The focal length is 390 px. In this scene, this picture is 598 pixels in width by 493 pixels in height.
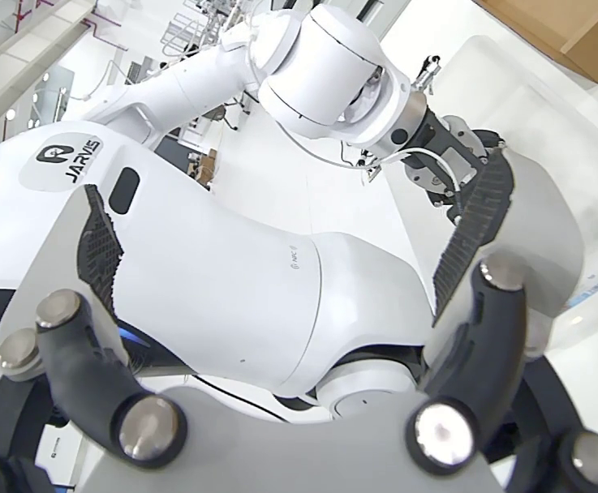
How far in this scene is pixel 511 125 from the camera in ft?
1.479

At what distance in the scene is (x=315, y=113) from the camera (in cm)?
31.8

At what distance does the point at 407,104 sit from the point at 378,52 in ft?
0.167

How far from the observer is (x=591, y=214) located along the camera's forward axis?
1.154 feet

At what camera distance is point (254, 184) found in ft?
11.737

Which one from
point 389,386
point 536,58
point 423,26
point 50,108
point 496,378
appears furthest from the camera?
point 50,108

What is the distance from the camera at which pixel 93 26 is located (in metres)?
5.713

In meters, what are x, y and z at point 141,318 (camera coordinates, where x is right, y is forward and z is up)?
(-0.160, 0.408, -0.070)

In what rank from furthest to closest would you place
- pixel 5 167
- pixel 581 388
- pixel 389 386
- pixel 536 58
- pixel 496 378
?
pixel 389 386 > pixel 536 58 > pixel 5 167 > pixel 581 388 > pixel 496 378

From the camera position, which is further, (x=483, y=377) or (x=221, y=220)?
(x=221, y=220)

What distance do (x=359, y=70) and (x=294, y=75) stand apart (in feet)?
0.176

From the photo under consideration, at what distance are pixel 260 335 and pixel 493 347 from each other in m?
0.419

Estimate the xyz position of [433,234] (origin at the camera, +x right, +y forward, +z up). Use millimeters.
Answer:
(173, 525, 14)

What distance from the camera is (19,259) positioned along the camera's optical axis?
337 millimetres

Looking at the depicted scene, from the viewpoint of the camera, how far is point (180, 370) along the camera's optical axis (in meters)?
0.480

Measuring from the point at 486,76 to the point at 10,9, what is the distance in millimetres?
7269

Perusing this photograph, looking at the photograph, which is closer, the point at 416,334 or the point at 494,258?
the point at 494,258

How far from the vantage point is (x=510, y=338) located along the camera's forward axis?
71 mm

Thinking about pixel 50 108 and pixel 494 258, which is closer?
pixel 494 258

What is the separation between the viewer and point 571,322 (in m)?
0.351

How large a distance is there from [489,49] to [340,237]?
13.75 inches

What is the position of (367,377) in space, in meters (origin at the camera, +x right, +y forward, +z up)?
(0.082, 0.540, -0.166)

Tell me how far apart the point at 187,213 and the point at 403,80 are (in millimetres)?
283
